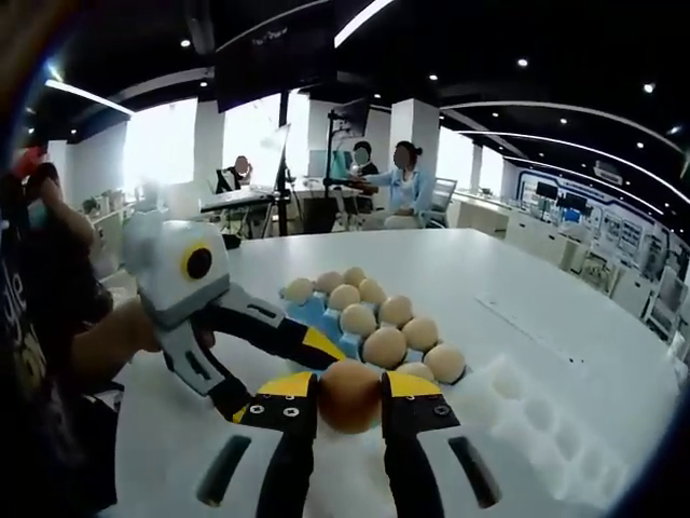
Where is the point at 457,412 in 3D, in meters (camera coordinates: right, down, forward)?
(0.093, 0.125, 0.149)

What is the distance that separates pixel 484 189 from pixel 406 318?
6691 millimetres

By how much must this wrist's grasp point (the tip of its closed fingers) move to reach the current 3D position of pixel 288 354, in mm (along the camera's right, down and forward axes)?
(-59, 14, 38)

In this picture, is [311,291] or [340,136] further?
[340,136]

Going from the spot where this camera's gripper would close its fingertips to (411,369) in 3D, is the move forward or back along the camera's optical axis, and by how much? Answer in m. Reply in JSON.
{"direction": "forward", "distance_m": 0.048}

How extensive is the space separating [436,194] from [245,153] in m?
3.618

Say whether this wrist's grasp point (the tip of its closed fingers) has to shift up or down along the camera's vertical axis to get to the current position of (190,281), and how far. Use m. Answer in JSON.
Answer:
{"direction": "up", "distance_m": 0.045}

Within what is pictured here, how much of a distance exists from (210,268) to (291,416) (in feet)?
0.420

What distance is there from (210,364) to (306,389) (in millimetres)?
86

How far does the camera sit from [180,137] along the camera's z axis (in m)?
2.934

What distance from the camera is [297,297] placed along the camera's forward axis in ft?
0.999

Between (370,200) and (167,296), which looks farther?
(370,200)

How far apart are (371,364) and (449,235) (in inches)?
29.60

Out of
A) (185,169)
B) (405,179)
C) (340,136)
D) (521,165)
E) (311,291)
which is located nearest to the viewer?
(311,291)

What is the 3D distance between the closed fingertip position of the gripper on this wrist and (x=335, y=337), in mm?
124

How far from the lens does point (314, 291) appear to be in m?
0.319

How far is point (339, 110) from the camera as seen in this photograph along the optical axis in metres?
1.656

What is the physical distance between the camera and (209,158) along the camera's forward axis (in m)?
3.412

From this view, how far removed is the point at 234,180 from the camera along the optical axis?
2.182 m

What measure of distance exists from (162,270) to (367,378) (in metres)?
0.143

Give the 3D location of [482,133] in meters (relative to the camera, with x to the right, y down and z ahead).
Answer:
(3.664, -3.667, 4.636)

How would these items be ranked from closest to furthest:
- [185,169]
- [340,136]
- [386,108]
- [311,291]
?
[311,291] → [340,136] → [185,169] → [386,108]

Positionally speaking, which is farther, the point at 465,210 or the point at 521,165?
the point at 521,165

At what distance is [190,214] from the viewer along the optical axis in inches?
142.50

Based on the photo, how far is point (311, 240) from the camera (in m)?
0.658

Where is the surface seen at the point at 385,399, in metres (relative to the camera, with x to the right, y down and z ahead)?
(0.017, 0.061, 0.091)

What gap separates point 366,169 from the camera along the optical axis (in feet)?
8.162
